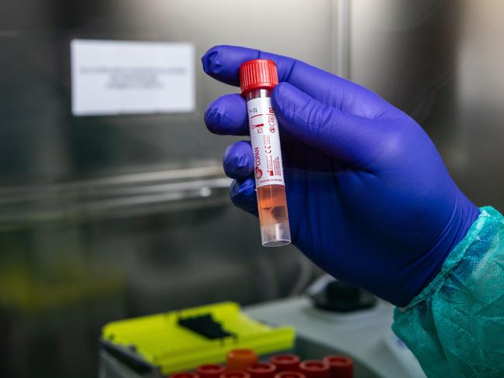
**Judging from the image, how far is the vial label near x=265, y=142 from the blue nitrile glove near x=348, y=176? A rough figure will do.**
6 cm

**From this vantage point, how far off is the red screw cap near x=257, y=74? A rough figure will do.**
52 cm

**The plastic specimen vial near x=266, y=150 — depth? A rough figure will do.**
52 cm

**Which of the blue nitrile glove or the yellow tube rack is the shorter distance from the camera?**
the blue nitrile glove

